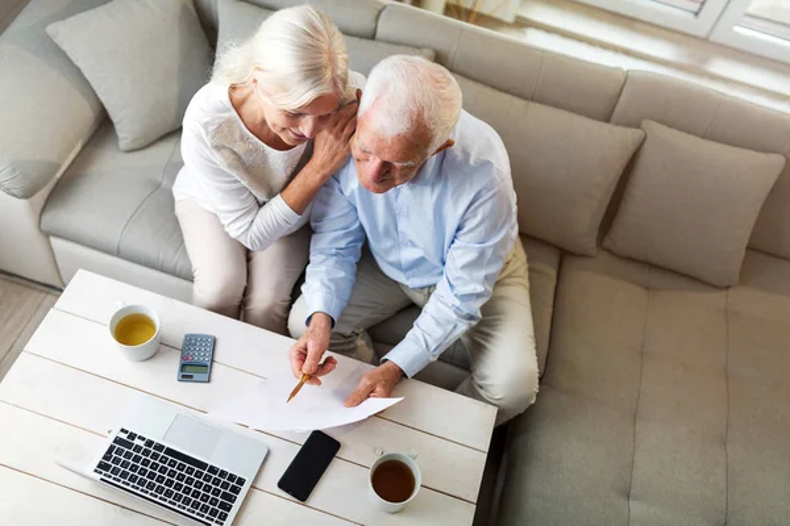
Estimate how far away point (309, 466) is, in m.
1.320
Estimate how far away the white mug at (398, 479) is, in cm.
127.6
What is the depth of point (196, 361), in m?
1.408
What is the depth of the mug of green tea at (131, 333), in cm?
139.2
